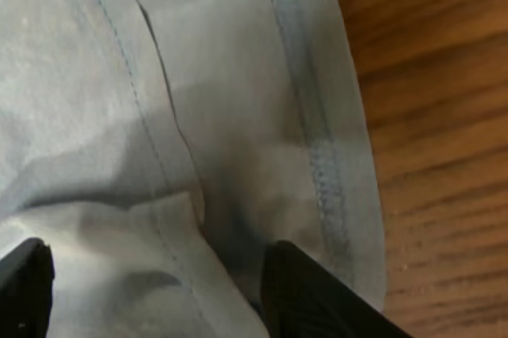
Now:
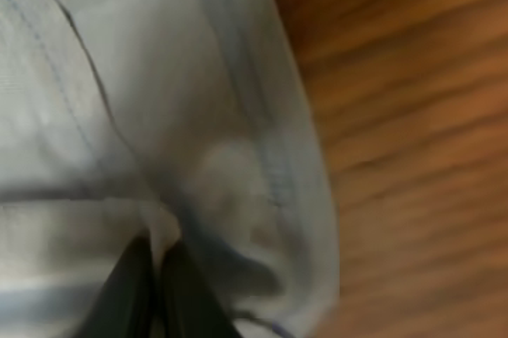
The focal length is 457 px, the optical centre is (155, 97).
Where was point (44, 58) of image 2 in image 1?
[116, 49]
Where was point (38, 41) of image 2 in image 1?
[113, 33]
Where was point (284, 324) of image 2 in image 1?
hidden
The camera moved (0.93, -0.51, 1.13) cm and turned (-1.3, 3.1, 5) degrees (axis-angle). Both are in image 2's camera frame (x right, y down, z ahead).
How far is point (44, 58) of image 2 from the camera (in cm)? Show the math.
Same point in image 1: (116, 49)
Lens distortion: small
Corrected for the turn = (116, 49) rotated by (1.3, -3.1, -5) degrees = (86, 43)
Disparity in x = 86 − 44 = 42 px
Pixels from centre = 86 − 155 = -69 px
Depth = (focal length × move right − pixels from centre × move ahead) ÷ disparity = (457 × 0.93 − (-69) × 1.13) ÷ 42 = (425.01 − (-77.97)) ÷ 42 = 502.98 ÷ 42 = 12.0 cm
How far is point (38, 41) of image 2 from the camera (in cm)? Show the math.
Same point in image 1: (113, 33)
Lens distortion: small
Corrected for the turn = (113, 33) rotated by (1.3, -3.1, -5) degrees = (82, 27)
Disparity in x = 82 − 38 = 44 px
Pixels from centre = 82 − 155 = -73 px
Depth = (focal length × move right − pixels from centre × move ahead) ÷ disparity = (457 × 0.93 − (-73) × 1.13) ÷ 44 = (425.01 − (-82.49)) ÷ 44 = 507.5 ÷ 44 = 11.5 cm
